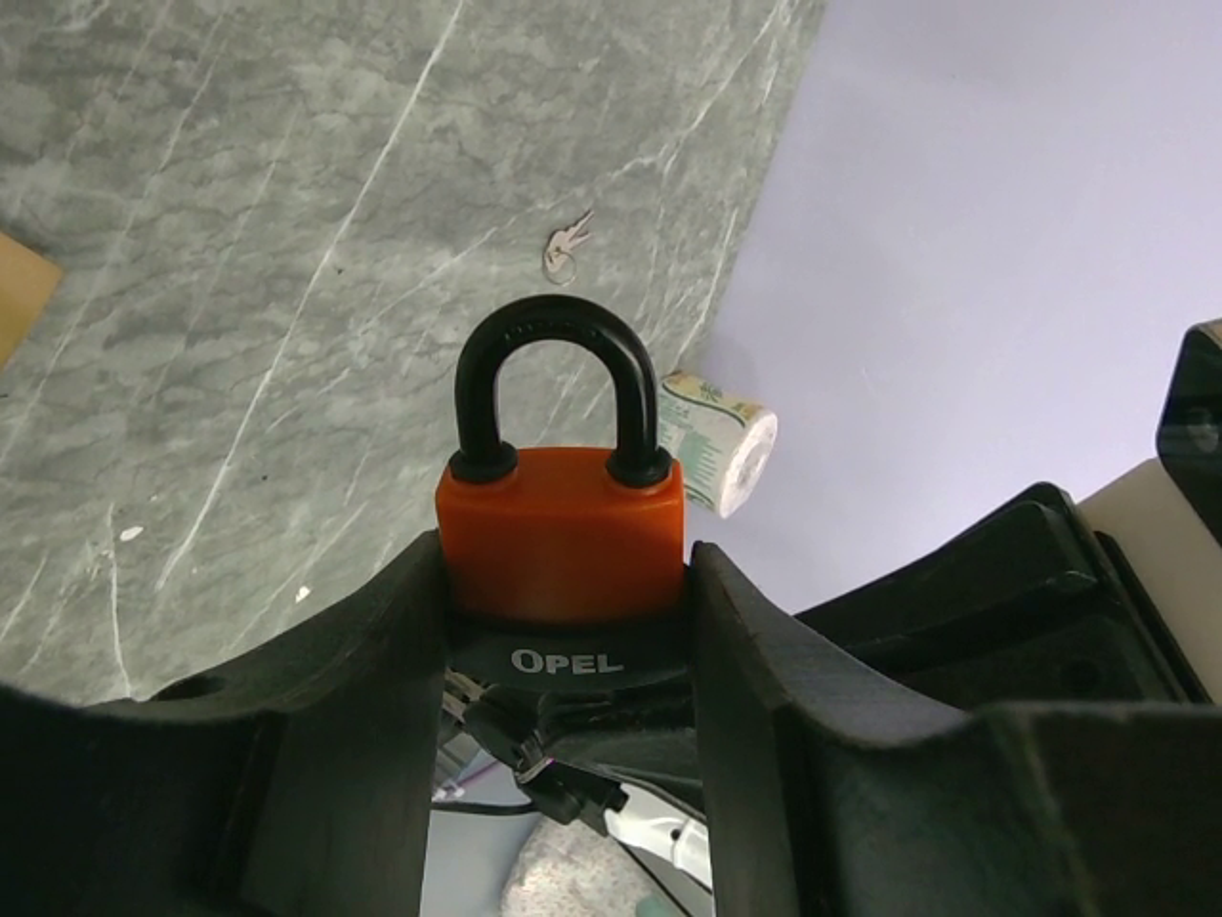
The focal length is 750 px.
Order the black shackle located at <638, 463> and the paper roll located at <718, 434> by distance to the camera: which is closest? black shackle
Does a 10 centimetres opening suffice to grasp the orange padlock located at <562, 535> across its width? Yes
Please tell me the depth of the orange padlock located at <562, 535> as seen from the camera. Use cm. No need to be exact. 12
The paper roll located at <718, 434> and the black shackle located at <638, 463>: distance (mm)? 487
